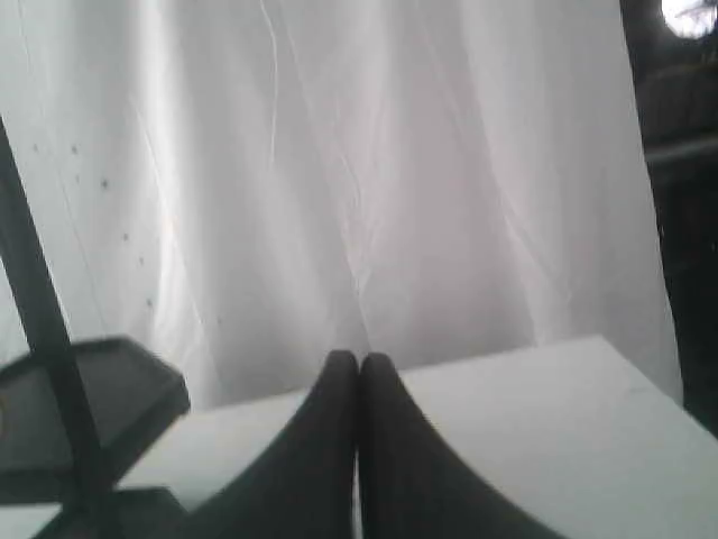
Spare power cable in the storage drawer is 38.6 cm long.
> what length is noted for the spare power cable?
38.6 cm
> From the camera's point of view, is pixel [328, 140] or pixel [336, 492] farther away?
pixel [328, 140]
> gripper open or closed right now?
Closed, or very nearly
> Tell me the distance from the viewpoint to pixel [567, 234]. Report lengths in inches.
33.0 in
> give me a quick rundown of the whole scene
A pale, empty-looking flat surface sits in front of a hanging white sheet with folds and a few dark spots. Dark gripper fingers come up from the bottom edge, and there's a dark angular structure with a slanted post on the left. The right edge shows a dark background with a bright light at the top.
> From the camera, how far is the curtain at [595, 202] (inches)?
32.7 in
> What's the distance to pixel [264, 67] from the camera position (inches)?
31.6 in
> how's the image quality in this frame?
It's a bit soft and hazy, with little fine detail.
